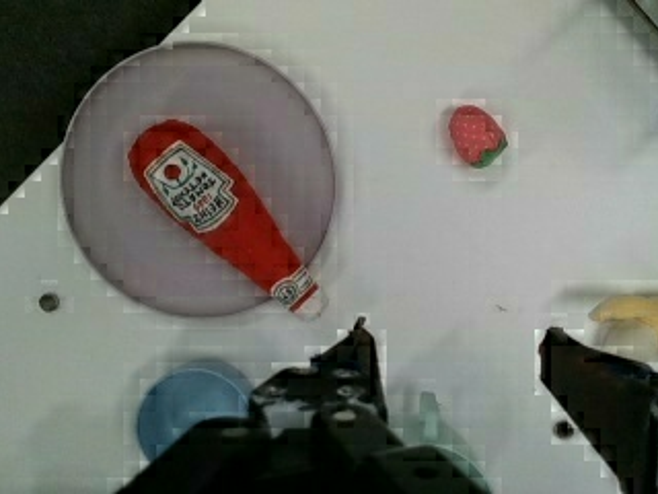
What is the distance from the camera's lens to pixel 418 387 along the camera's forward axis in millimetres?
584

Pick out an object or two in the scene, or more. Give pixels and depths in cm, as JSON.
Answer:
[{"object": "strawberry", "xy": [478, 134], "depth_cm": 57.5}, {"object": "ketchup", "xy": [223, 221], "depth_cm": 52.8}, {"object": "plate", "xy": [110, 248], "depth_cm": 56.6}, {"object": "blue dish", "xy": [186, 406], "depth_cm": 55.3}, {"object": "white table", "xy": [467, 248], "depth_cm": 59.2}]

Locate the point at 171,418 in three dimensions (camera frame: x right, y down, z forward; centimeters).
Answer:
(-13.5, 14.8, 55.2)

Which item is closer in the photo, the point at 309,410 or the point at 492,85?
the point at 309,410

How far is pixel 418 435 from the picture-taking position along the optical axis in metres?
0.581

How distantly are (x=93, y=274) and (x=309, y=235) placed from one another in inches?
7.71

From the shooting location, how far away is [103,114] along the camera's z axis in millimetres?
548

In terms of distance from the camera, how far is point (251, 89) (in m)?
0.564

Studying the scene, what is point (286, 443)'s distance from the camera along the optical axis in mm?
108

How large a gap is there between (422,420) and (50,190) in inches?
15.47

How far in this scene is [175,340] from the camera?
1.889ft

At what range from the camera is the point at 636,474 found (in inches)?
5.17

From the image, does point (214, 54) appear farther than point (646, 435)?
Yes

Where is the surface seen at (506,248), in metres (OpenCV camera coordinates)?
(0.167, 0.001, 0.593)

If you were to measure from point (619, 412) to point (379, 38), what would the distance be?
497 mm

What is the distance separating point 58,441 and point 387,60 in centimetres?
45.2

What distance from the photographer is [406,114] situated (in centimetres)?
58.4

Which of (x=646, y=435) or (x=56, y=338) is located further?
(x=56, y=338)
